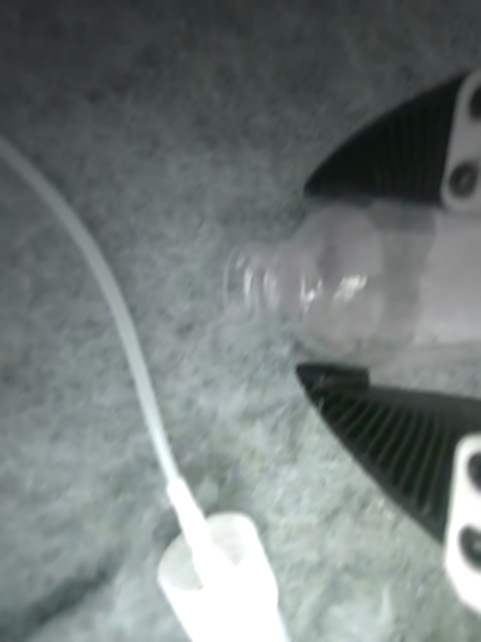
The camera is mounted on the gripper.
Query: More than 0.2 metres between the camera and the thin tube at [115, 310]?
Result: No.
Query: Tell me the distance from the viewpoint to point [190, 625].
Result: Approx. 0.103 metres.
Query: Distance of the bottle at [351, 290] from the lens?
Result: Approx. 0.122 metres.
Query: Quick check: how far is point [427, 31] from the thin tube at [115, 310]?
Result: Approx. 0.141 metres.
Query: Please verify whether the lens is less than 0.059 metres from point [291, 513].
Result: No.
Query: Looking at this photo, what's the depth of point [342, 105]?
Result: Approx. 0.139 metres.
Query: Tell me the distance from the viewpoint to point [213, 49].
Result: Approx. 0.124 metres.
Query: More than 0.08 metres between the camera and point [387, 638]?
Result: Yes.
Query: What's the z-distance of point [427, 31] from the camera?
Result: Approx. 0.155 metres.
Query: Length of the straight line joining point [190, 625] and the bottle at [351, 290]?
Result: Approx. 0.089 metres.
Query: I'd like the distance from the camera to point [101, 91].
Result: Approx. 0.112 metres.
